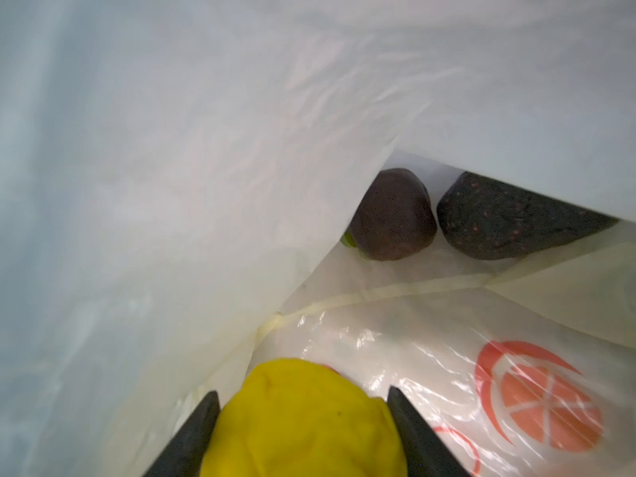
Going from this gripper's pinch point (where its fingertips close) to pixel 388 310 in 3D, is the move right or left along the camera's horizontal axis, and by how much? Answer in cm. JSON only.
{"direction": "right", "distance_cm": 6.1}

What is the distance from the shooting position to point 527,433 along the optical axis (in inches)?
6.43

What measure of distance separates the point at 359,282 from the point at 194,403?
0.174 meters

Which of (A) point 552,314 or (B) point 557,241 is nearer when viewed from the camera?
(B) point 557,241

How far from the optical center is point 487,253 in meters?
0.160

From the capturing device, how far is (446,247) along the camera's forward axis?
0.662ft

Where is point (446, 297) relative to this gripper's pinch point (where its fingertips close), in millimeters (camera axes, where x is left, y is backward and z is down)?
(-98, -104, -15)

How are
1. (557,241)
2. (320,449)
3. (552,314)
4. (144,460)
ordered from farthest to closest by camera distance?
(144,460) > (552,314) > (557,241) > (320,449)

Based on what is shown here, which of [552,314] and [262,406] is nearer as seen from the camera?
[262,406]

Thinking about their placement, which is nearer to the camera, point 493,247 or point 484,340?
point 493,247

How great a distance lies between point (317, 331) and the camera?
0.230 metres

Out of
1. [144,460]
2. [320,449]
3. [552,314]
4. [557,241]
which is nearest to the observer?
[320,449]

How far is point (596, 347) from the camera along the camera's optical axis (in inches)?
6.30

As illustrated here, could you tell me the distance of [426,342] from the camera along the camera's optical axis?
0.639 ft

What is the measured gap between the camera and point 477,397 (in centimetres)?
17.6

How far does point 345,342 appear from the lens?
0.217 meters

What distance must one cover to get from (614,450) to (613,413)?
0.017 metres

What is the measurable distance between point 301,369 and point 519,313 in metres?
0.160

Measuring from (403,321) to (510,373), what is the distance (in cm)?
6.7

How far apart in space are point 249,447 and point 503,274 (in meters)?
0.183

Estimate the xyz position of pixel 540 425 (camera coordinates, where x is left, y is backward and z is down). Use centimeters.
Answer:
(-12.8, -16.2, 10.2)

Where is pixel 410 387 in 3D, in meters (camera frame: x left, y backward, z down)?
(-0.064, -0.192, 0.099)

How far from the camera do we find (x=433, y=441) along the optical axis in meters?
0.069

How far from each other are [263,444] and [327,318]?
0.527ft

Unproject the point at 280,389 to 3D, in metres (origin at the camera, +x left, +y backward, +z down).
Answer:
(0.012, -0.079, 0.043)

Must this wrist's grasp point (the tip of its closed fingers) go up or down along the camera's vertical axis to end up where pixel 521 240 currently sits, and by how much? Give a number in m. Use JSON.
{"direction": "up", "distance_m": 0.053}

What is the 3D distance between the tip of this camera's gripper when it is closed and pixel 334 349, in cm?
13.3
